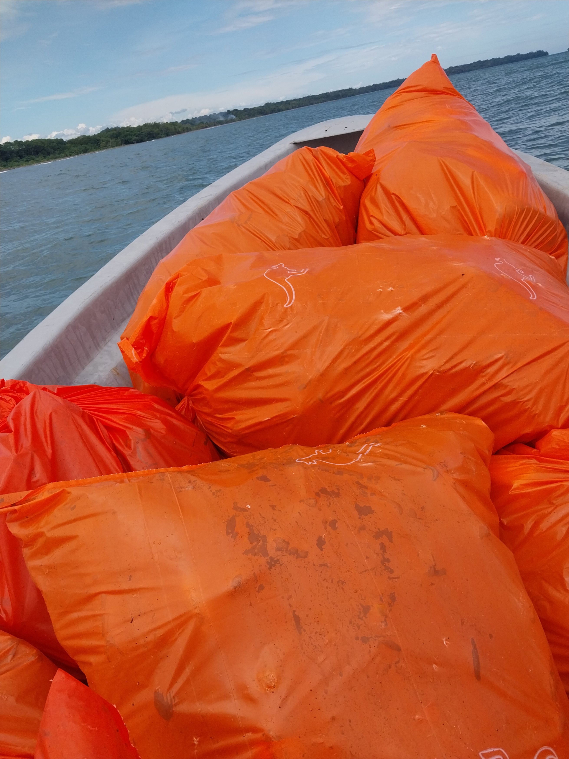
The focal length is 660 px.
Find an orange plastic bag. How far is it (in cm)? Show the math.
Pixel: (275, 215)
Endpoints: (123, 334), (373, 161)
Size in the image = √((373 - 123)² + (334 - 161)²) = 304 px
True size ≈ 62.0 cm
Depth = focal length × true size / size in the image = 660 × 62.0 / 304 = 134.6 cm
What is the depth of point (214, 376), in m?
1.001
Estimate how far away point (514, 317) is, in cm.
94.8
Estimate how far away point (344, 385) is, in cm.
94.8
